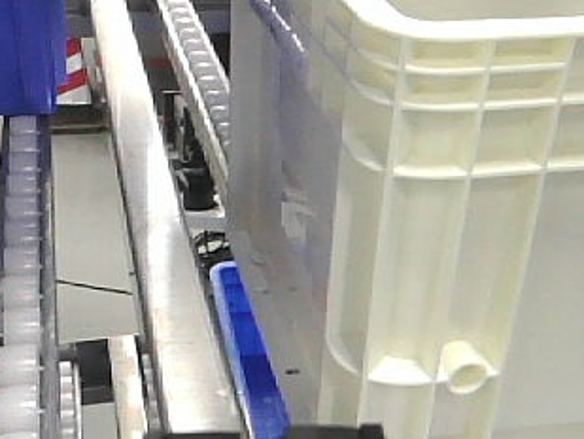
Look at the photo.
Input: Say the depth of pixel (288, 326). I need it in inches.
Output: 19.6 inches
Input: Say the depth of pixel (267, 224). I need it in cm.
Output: 53.7 centimetres
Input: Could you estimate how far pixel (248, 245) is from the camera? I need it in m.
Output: 0.592 metres
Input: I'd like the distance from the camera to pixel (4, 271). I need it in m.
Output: 0.585 metres
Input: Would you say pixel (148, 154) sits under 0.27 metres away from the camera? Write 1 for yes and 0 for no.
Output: 0
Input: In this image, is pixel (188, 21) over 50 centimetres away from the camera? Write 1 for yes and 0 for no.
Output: 1
